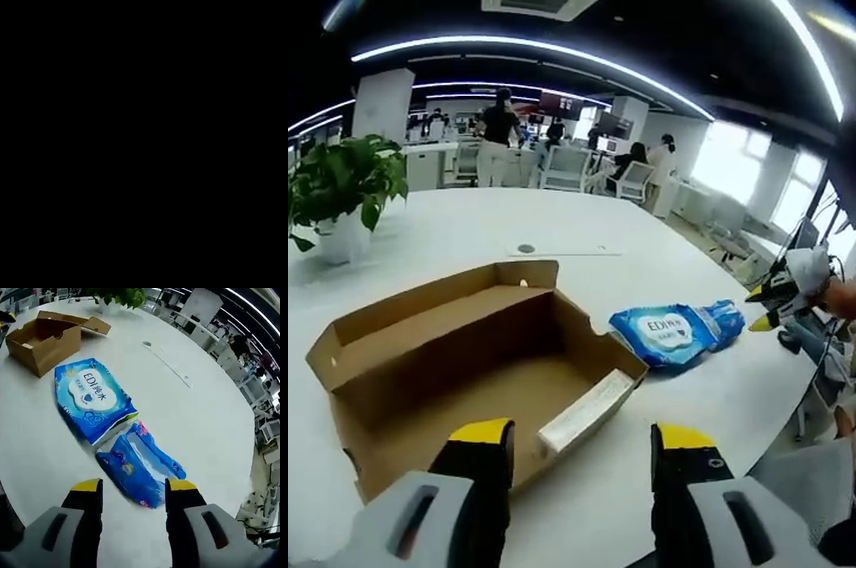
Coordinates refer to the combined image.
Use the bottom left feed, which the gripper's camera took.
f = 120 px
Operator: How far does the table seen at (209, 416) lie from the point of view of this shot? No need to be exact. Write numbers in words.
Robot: Three hundred fifty-three millimetres
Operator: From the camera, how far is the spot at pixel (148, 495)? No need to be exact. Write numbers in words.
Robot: One hundred fifty-five millimetres
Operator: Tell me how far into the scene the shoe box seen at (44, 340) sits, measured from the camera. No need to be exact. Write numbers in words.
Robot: One hundred fifty-one millimetres
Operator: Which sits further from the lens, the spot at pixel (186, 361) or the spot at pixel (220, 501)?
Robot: The spot at pixel (186, 361)
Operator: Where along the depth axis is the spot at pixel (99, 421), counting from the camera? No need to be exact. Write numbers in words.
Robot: One hundred ninety-three millimetres
